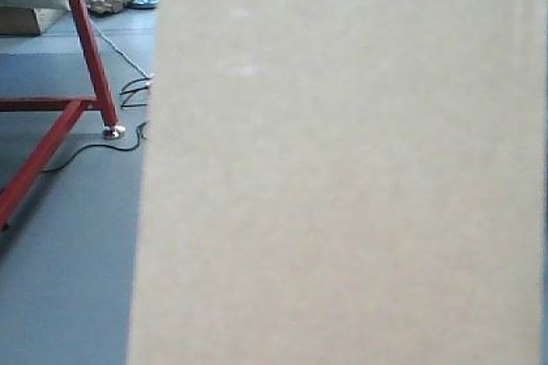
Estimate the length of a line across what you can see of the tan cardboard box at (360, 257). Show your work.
True size ≈ 4.8 cm
Edge pixels: (138, 253), (543, 261)
Apparent size = √((543 − 138)² + (261 − 253)²) = 405 px
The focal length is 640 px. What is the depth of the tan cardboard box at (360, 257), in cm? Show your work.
Depth = focal length × true size / apparent size = 640 × 4.8 / 405 = 7.6 cm
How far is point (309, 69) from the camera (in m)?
0.078
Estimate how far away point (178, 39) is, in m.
0.078
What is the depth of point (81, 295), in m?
1.393
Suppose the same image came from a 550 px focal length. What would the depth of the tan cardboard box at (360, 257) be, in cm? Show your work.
Depth = focal length × true size / apparent size = 550 × 4.8 / 405 = 6.5 cm
